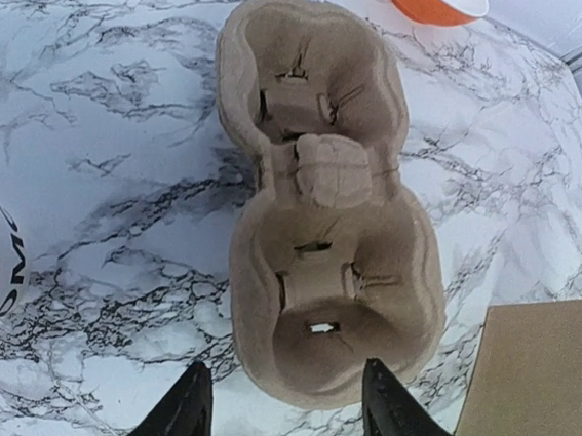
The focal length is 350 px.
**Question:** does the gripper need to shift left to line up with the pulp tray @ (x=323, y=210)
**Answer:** No.

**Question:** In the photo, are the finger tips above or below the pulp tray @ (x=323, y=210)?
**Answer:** Below.

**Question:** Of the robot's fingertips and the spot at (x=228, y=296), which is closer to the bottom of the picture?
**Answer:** The robot's fingertips.

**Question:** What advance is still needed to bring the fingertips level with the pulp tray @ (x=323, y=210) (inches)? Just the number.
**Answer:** 3.0

